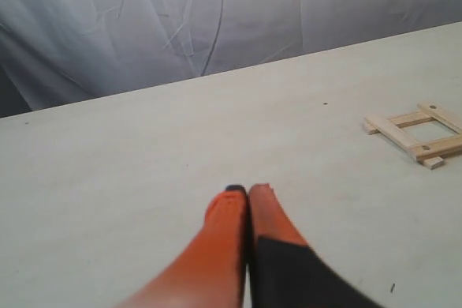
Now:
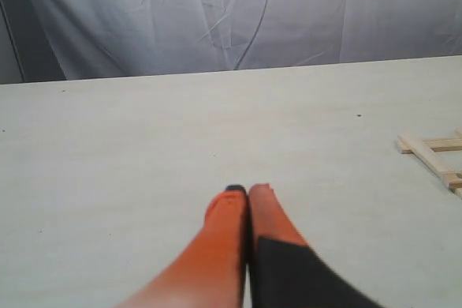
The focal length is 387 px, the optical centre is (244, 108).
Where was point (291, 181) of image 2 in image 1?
[266, 178]
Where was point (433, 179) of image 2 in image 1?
[401, 155]
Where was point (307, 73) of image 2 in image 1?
[272, 69]
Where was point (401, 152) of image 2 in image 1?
[369, 132]
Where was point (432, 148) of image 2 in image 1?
[397, 125]
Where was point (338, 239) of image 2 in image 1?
[317, 228]
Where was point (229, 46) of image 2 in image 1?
[191, 53]
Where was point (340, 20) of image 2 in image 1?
[298, 13]
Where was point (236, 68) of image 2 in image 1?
[202, 74]
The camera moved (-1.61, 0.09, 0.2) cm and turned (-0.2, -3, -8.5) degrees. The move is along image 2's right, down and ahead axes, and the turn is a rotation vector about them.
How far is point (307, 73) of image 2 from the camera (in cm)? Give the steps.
In image 1: (272, 69)
Lens distortion: small
Corrected for the turn = (272, 69) rotated by (0.2, 3, 8.5) degrees = (298, 74)
Shift in x = 298 - 307 = -9 px, too small to triangulate
Estimated depth ~ 70.2 cm
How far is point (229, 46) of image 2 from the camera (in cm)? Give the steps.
In image 1: (191, 53)
Lens distortion: small
Corrected for the turn = (191, 53) rotated by (0.2, 3, 8.5) degrees = (220, 46)
Shift in x = 220 - 229 = -9 px, too small to triangulate
Estimated depth ~ 83.2 cm
